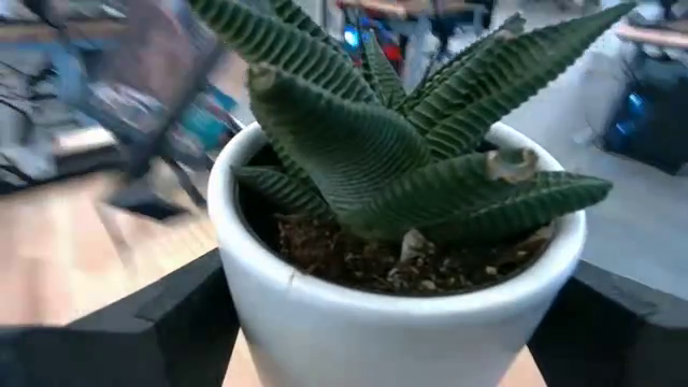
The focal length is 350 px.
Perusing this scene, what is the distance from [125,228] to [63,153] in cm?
24.7

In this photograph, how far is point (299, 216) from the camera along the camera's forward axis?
8.1 cm

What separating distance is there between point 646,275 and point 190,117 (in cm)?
196.3

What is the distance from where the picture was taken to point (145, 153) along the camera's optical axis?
443mm

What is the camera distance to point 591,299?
67 mm

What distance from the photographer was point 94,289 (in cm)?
36.6

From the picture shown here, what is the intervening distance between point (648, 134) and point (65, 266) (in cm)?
307.6

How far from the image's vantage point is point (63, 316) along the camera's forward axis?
0.339 metres

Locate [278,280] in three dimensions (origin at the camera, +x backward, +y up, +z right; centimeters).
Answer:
(-5.7, -1.4, -1.0)

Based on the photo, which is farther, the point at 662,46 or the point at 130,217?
the point at 662,46

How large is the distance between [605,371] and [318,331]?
0.053 meters

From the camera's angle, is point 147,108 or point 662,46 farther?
point 662,46

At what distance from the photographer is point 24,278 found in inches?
14.97

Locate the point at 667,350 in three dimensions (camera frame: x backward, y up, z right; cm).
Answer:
(-5.3, -2.4, 4.9)

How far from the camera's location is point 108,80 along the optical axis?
44.9 centimetres

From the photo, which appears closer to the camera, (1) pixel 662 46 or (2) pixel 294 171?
(2) pixel 294 171

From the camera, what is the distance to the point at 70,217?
0.470 metres
